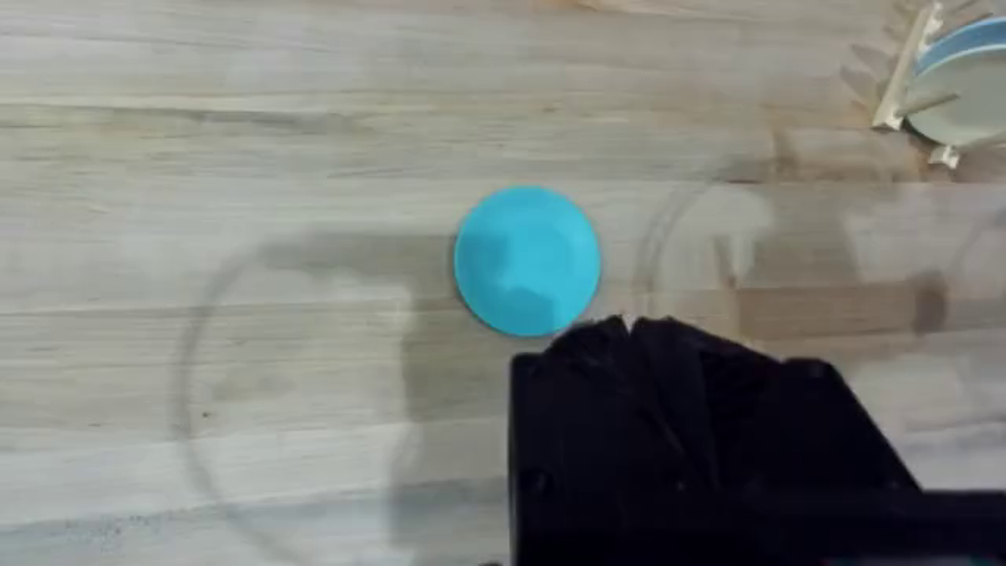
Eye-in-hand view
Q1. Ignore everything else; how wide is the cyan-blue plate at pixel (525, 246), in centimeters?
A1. That'd be about 11 cm.

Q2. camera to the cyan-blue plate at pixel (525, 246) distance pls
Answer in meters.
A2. It's 0.45 m away.

